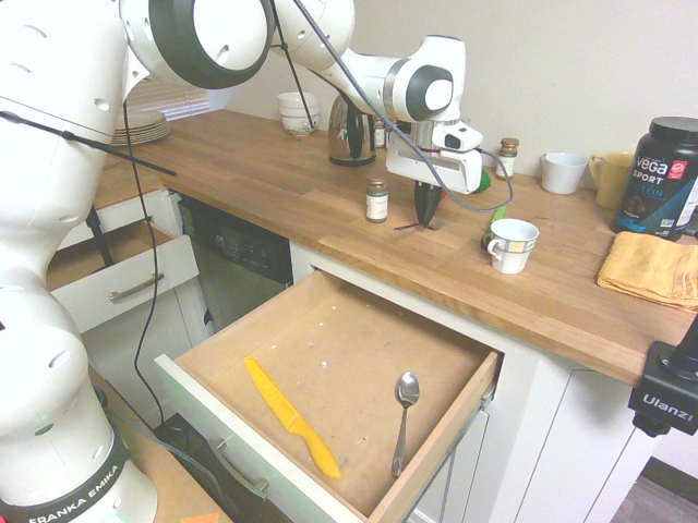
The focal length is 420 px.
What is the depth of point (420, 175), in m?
0.823
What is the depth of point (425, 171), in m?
0.811
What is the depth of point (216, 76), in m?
0.357
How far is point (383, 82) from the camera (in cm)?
66.8
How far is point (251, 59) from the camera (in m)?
0.365
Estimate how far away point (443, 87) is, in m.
0.665
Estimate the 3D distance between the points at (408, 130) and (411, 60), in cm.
17.5
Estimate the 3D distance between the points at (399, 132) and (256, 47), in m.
0.514
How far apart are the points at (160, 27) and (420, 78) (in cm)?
40.9
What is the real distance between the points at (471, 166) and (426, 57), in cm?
19.4
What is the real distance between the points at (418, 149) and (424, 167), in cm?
3.7
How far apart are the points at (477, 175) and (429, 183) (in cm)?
9.9
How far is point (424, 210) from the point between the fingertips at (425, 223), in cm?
3.5
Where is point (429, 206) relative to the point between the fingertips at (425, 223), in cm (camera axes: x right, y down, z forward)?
0.0, -3.2, -3.6
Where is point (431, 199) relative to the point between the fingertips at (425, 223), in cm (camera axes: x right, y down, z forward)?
0.2, -4.3, -4.6
